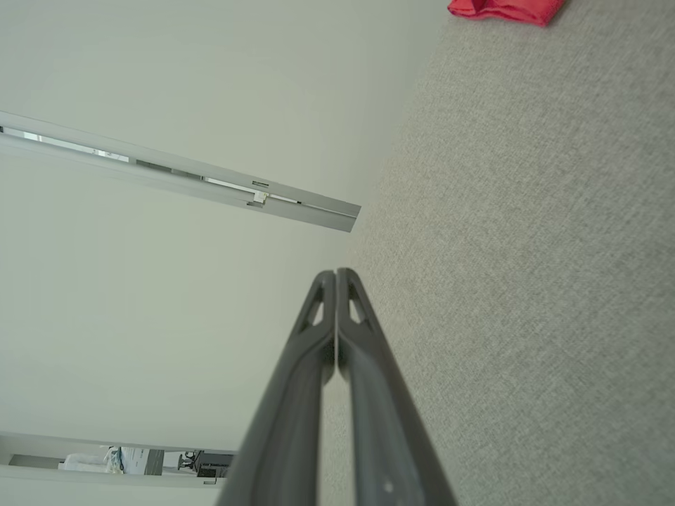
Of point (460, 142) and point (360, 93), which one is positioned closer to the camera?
point (460, 142)

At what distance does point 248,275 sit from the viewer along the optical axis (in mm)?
871

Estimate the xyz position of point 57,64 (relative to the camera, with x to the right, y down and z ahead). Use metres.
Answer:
(-0.497, -0.336, 0.573)

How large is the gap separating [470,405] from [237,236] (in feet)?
2.305

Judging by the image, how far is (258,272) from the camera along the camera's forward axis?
87.1 cm

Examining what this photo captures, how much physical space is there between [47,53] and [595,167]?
2.641 feet

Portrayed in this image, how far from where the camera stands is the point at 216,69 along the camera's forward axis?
0.619 m

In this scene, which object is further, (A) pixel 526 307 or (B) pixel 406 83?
(B) pixel 406 83

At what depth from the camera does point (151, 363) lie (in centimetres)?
98.2

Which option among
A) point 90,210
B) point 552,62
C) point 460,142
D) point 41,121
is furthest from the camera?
point 90,210

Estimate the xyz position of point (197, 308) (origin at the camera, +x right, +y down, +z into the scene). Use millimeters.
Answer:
(-372, 149, 904)

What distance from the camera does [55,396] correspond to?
39.43 inches

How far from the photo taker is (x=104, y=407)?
105.2 centimetres

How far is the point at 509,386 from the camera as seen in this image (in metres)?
0.171

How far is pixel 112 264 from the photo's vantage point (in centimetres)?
80.0

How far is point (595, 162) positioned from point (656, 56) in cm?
4.5

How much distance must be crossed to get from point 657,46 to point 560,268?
98 mm
